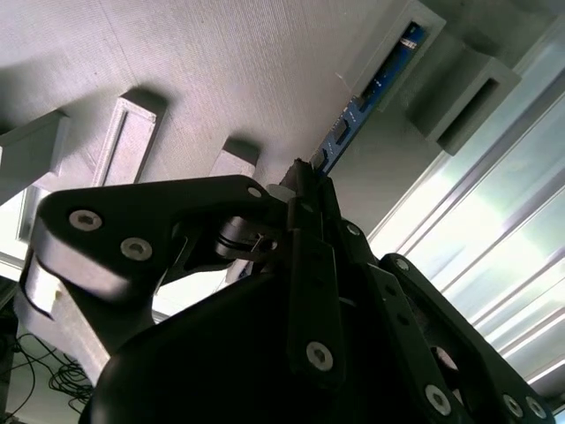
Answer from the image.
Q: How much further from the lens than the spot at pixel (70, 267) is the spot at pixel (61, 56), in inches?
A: 3.0 in.
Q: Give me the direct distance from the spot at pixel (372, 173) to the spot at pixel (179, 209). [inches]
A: 4.3 in.
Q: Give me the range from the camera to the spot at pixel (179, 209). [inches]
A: 3.6 in.
